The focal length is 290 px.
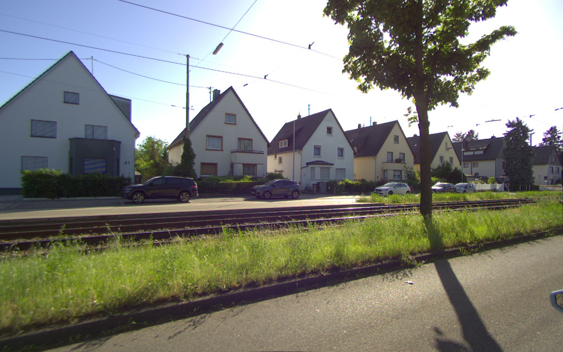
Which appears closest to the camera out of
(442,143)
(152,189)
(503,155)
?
(152,189)

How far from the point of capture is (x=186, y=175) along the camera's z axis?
23.3 m

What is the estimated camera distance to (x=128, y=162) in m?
26.2

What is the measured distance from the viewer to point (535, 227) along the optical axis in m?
8.46

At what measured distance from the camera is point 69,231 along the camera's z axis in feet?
26.3

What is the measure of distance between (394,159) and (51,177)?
137 feet

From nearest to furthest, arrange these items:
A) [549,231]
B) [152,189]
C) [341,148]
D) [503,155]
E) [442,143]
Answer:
[549,231]
[152,189]
[341,148]
[442,143]
[503,155]

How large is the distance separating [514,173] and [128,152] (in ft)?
224

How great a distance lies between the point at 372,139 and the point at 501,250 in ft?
135

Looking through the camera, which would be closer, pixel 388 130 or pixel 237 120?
pixel 237 120

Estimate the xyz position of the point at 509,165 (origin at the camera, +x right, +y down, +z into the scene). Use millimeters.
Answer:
(45416, -2434, 58087)

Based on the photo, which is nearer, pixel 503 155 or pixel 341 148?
pixel 341 148

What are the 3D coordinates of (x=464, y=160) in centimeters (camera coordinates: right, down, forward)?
(4164, -401, 6658)

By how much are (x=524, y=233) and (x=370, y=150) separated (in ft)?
122

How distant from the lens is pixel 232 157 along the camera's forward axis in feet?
101

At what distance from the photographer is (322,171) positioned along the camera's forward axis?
36.6 m

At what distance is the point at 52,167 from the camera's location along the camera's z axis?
2346cm

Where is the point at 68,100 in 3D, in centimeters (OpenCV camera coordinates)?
(-1794, -621, 2406)

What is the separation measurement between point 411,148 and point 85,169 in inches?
2031

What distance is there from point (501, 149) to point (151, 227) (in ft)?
235

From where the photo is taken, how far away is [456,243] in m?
6.33

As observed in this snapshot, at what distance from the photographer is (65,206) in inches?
628

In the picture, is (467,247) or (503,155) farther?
(503,155)
